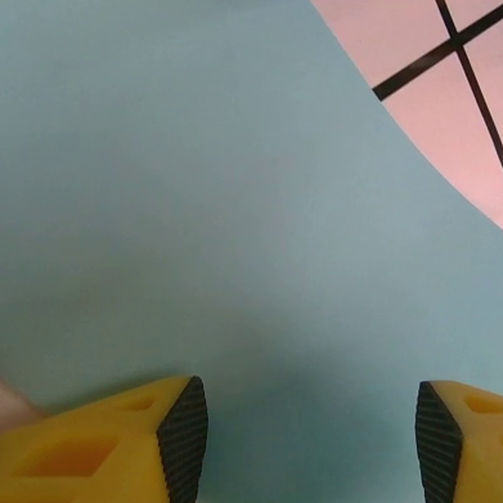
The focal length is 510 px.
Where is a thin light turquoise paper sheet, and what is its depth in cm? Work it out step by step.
Pixel: (156, 182)
Edge pixels: (29, 399), (310, 5)
Size in the image = √((310 - 29)² + (399 - 5)²) = 484 px
True size ≈ 9.5 cm
Distance = focal length × true size / size in the image = 510 × 9.5 / 484 = 10.0 cm
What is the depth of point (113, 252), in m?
0.089
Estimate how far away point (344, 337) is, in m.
0.117
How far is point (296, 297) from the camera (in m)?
0.110
